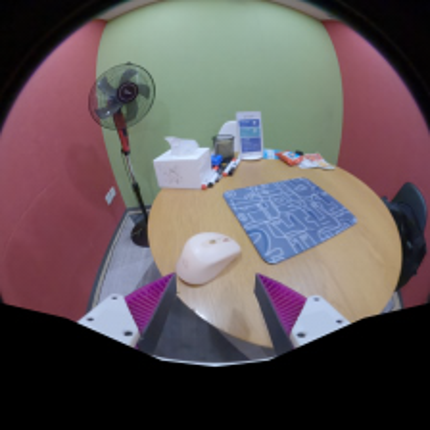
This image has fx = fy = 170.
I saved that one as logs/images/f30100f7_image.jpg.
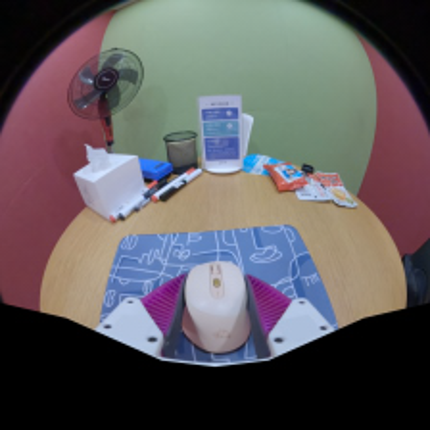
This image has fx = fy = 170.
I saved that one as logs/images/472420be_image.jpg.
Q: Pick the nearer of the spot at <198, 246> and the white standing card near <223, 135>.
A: the spot at <198, 246>
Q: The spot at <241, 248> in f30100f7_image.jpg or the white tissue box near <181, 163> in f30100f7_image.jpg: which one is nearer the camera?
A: the spot at <241, 248> in f30100f7_image.jpg
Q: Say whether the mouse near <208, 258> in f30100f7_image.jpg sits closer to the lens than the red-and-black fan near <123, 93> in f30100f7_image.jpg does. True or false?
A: true
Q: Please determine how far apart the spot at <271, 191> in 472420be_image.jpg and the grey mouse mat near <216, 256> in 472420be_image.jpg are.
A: 21.7 cm
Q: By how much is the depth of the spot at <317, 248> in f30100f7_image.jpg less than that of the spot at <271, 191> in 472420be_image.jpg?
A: 9.4 cm
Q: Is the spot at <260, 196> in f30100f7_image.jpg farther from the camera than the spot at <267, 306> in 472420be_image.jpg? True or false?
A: true
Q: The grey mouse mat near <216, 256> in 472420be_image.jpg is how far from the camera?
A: 23.2 cm
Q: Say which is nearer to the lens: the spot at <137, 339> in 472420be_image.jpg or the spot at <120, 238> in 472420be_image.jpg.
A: the spot at <137, 339> in 472420be_image.jpg
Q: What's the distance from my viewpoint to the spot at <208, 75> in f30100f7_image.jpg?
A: 97.7 cm
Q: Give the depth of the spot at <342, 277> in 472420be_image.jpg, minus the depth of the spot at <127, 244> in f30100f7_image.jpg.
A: -112.6 cm
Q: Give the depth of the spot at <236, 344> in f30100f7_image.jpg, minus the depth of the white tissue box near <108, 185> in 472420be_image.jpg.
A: 40.5 cm
